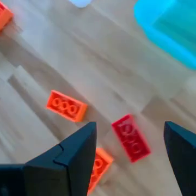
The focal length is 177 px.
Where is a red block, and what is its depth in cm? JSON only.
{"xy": [132, 142], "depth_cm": 25.7}
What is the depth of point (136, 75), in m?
0.29
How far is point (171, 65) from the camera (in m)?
0.28
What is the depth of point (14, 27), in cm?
37.8
